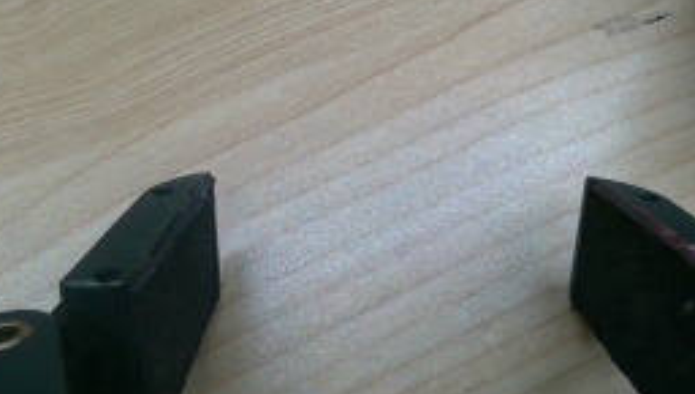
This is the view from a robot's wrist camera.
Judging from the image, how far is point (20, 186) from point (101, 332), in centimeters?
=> From point (20, 186) to point (101, 332) it is 10.9 cm.
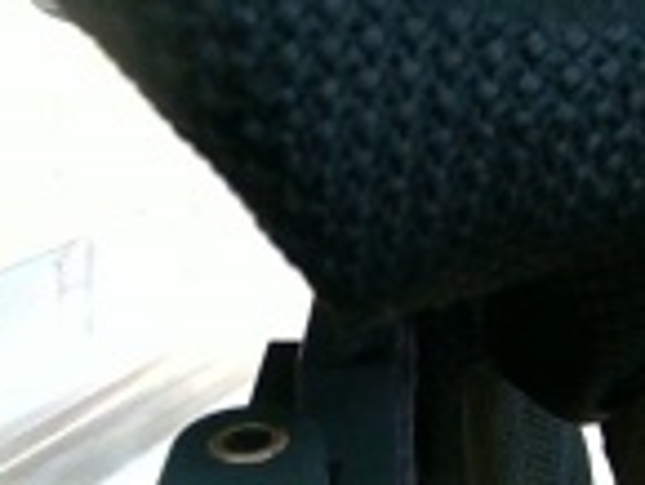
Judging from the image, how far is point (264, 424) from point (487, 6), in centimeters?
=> From point (264, 424) to point (487, 6) it is 3.9 cm.
